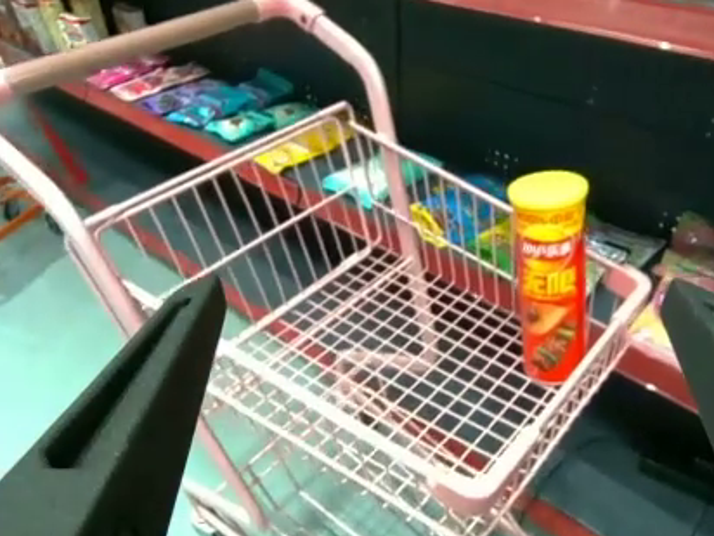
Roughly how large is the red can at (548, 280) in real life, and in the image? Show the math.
Physical size: about 21.5 cm
Edges: (548, 170), (548, 384)
Apparent size = 384 - 170 = 214 px
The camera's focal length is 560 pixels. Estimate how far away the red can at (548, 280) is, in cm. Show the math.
Distance = focal length * physical size / apparent size = 560 * 21.5 / 214 = 56.3 cm
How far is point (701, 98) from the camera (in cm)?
81.6
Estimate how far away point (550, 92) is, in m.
0.960
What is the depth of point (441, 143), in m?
1.172
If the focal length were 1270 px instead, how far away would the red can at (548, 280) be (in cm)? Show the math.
Distance = focal length * physical size / apparent size = 1270 * 21.5 / 214 = 127.6 cm
